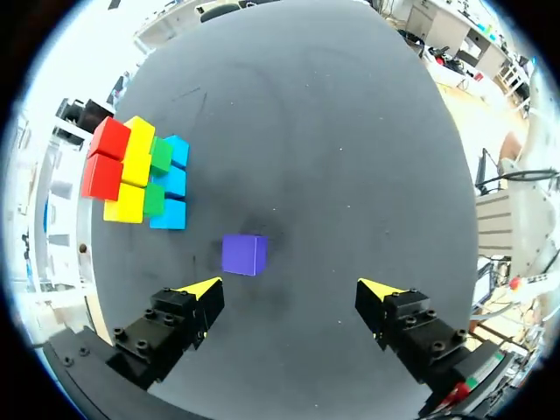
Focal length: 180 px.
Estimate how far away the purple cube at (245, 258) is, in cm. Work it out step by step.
Actual span: about 3.0 cm
Edges: (245, 234), (245, 274)
Apparent span = 274 - 234 = 40 px
Depth = focal length * actual span / apparent span = 180 * 3.0 / 40 = 13.5 cm
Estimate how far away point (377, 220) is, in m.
0.152
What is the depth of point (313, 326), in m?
0.148
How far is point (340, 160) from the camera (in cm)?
16.4
